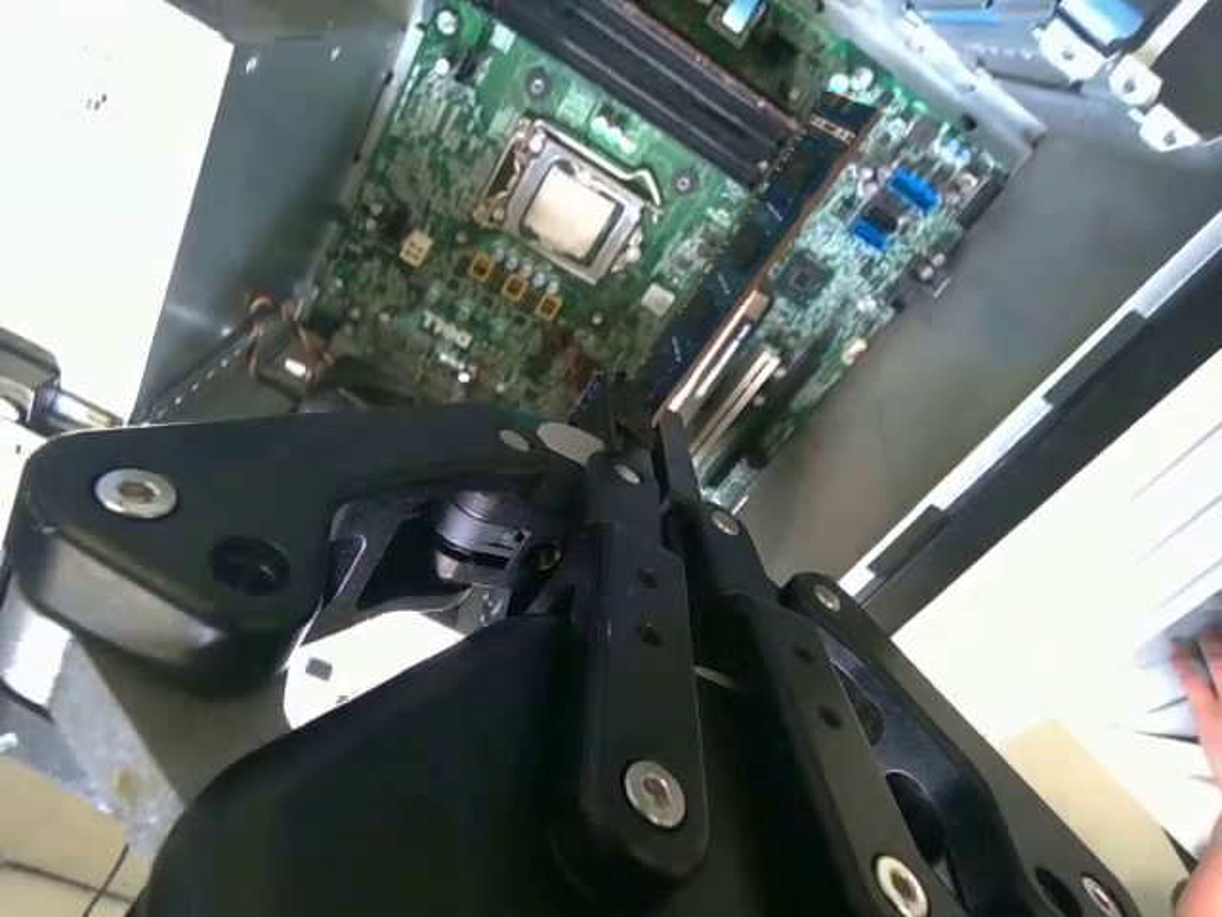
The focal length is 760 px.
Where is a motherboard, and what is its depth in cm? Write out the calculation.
Position in the image: (684, 195)
Edge pixels: (391, 113), (896, 312)
Span in pixels = sqrt((896 - 391)^2 + (312 - 113)^2) = 543 px
True span ≈ 25.0 cm
Distance = focal length * true span / span in pixels = 760 * 25.0 / 543 = 35.0 cm
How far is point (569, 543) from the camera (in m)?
0.110
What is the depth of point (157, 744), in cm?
6.1
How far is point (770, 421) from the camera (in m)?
0.396
